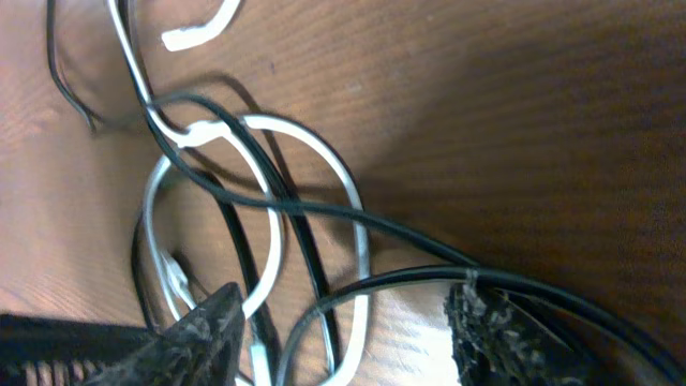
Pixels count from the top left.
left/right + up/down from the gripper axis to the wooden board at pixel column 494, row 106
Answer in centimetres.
3.9 centimetres to the right and 5.5 centimetres up
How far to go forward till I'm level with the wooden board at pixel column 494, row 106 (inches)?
0.6 inches
